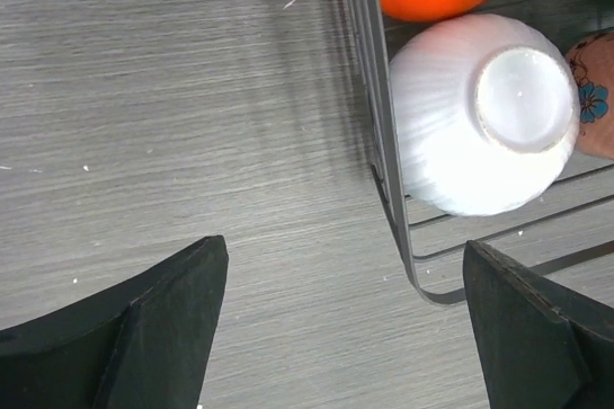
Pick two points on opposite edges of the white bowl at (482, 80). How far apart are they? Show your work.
Physical size ≈ 10.4 cm
Edge pixels: (473, 15), (500, 212)
Apparent size = √((500 - 473)² + (212 - 15)²) = 199 px
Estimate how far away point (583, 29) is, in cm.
34.0
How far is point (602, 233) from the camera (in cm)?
40.4
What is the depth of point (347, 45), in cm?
29.9
